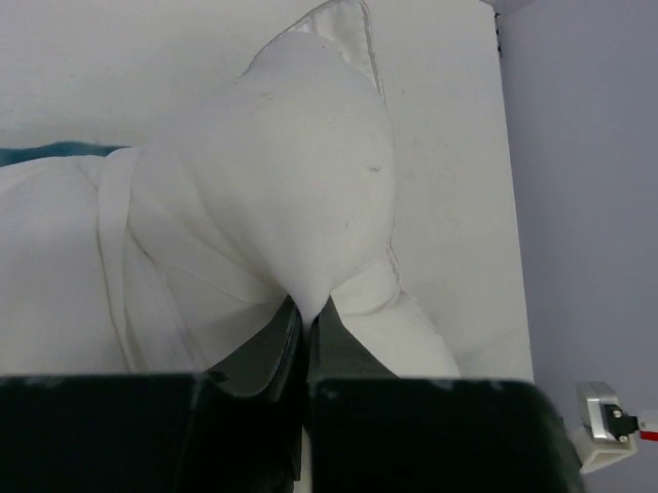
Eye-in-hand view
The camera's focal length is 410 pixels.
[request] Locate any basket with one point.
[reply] I'd need a view that shows the basket, and this one doesn't.
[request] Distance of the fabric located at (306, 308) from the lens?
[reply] I'd say 12.1 centimeters.
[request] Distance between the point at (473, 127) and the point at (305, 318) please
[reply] Somewhere around 60.3 centimeters.
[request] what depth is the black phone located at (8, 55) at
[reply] I can't see the black phone here.
